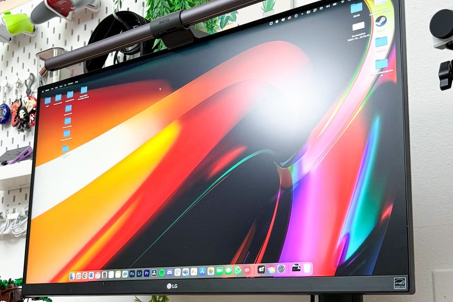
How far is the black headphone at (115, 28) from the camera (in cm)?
149.4
